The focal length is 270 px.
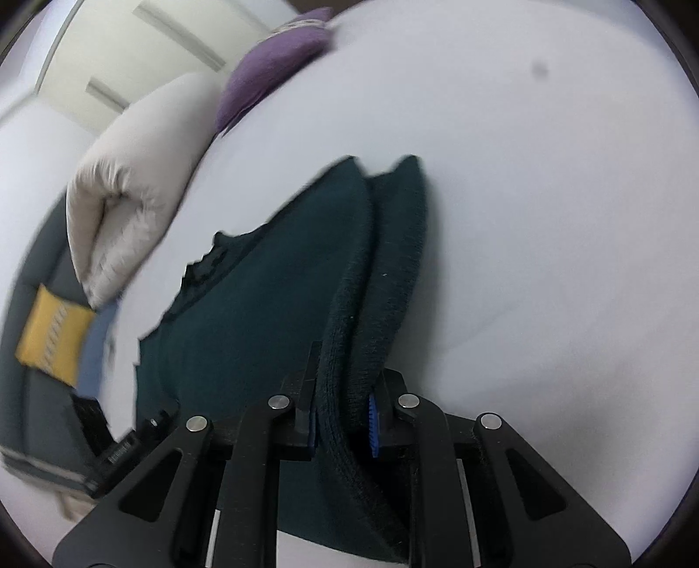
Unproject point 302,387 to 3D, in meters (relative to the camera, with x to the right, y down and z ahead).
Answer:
(-0.015, 0.036, 0.093)

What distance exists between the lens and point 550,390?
0.089 meters

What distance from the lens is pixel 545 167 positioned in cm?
12.2

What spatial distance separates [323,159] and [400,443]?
0.822 feet

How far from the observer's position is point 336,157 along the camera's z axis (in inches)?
9.34

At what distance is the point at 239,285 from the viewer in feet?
0.761

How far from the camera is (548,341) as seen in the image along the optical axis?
3.85 inches

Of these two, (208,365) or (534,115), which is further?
(208,365)

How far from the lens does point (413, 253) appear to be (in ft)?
0.449

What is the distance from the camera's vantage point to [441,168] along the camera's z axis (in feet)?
0.541

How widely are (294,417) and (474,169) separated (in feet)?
0.559

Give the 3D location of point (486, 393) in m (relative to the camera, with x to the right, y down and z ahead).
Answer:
(0.066, 0.049, 0.107)

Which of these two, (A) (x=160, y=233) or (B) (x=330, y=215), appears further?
(A) (x=160, y=233)

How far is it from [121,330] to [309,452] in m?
0.844

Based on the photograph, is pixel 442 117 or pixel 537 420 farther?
pixel 442 117

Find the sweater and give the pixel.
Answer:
[349,331]

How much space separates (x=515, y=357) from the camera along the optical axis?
105mm

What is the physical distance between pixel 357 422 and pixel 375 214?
120mm

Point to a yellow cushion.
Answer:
(50, 336)
